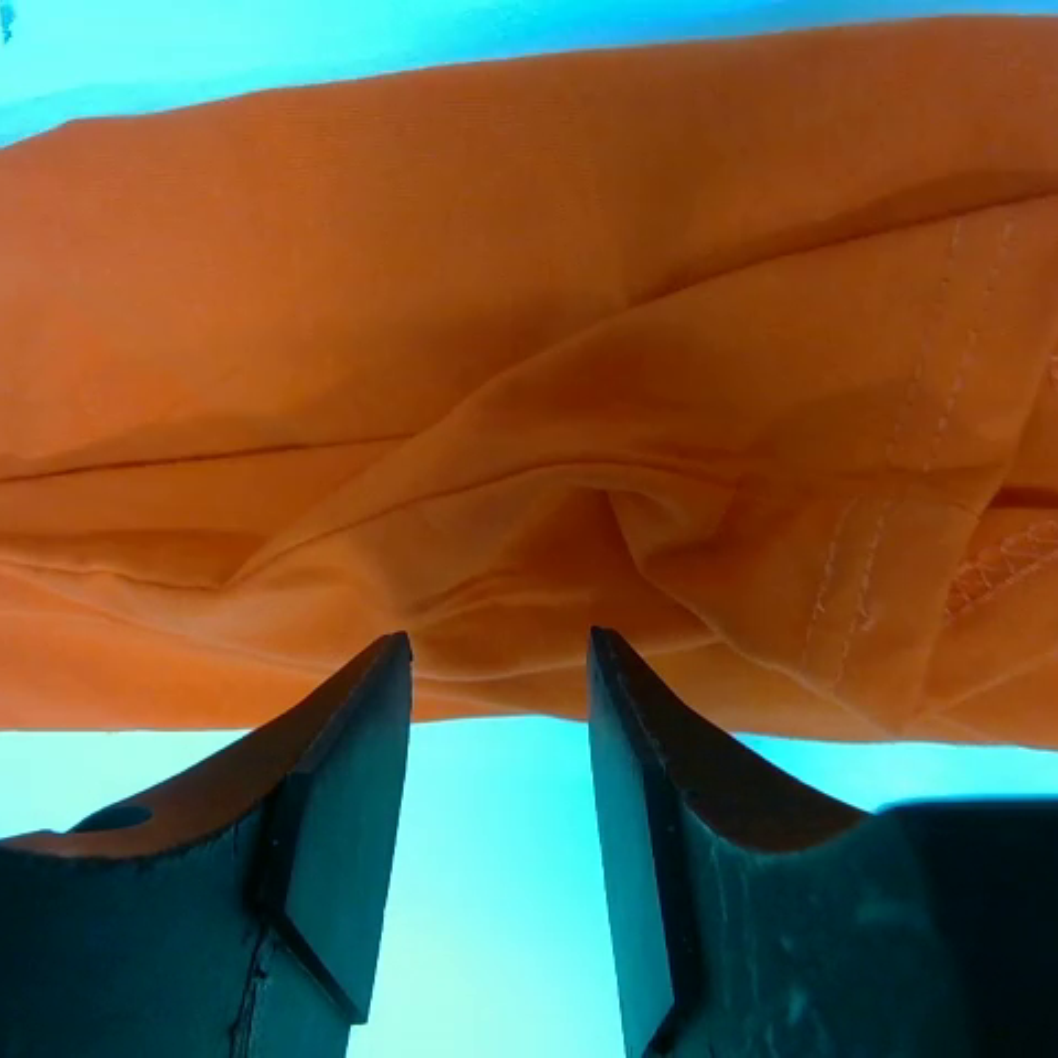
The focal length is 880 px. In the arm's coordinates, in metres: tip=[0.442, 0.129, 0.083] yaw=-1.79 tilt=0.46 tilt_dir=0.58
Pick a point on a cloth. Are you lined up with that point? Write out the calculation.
Cloth: at (547, 397)
Going straight down, the gripper lands at: (578, 513)
Offset right in the image ≈ -0.008 m
Offset up in the image ≈ 0.026 m
Image right, in the arm's axes = (cos(yaw), sin(yaw)) = (cos(-1.79), sin(-1.79)) = (-0.217, -0.976)
Image up, in the arm's axes = (-sin(yaw), cos(yaw)) = (0.976, -0.217)
Move = offset right × image right + offset up × image up = -0.008 × (-0.217, -0.976) + 0.026 × (0.976, -0.217) = (0.027, 0.002) m
Goal = tip + move = (0.442, 0.129) + (0.027, 0.002) = (0.469, 0.131) m
Length of the move = √(0.027² + 0.002²) = 0.027 m
Lined up (within 0.02 m)? 0.027 ≥ 0.02, so no
